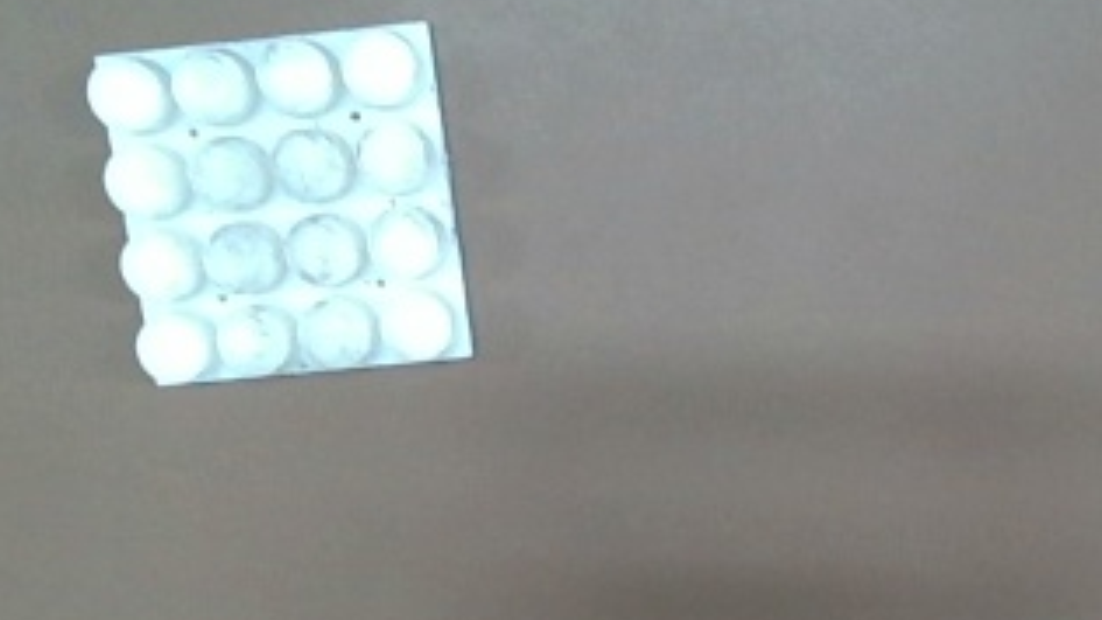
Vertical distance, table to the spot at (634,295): 0 cm.
